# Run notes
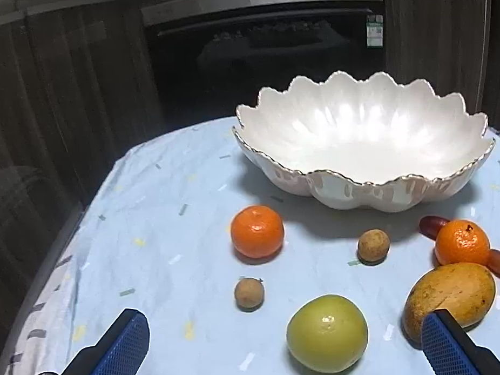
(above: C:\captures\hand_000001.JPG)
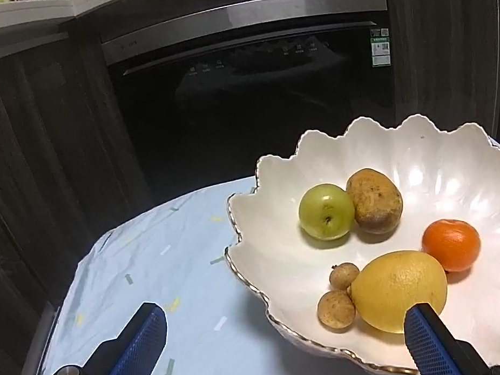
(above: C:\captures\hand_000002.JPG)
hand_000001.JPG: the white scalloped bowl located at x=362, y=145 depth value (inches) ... 16
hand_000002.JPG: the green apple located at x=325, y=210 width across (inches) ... 2
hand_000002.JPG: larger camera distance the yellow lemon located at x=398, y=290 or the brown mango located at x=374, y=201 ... brown mango
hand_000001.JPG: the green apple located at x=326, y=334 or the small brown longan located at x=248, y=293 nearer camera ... green apple
